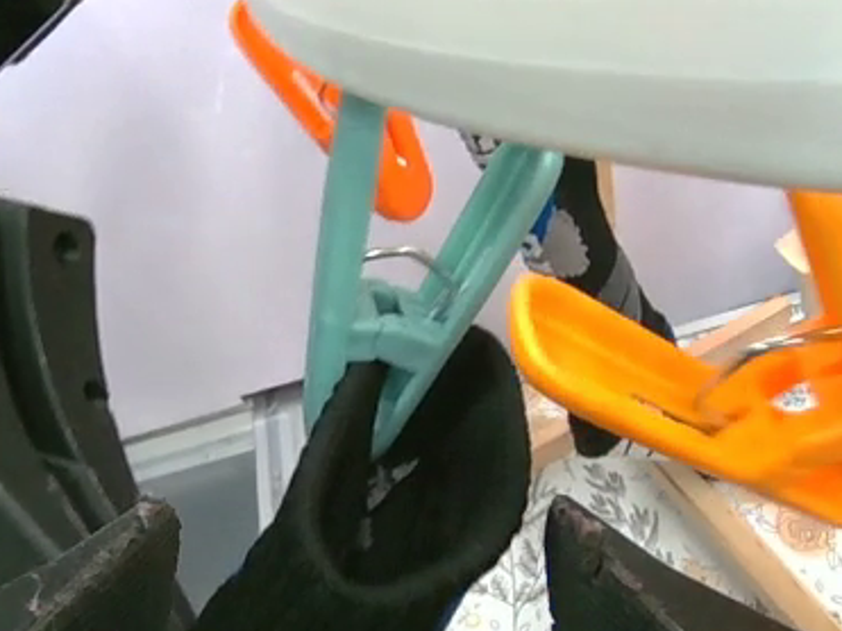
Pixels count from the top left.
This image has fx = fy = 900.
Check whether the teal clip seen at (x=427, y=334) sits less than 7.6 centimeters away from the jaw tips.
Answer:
yes
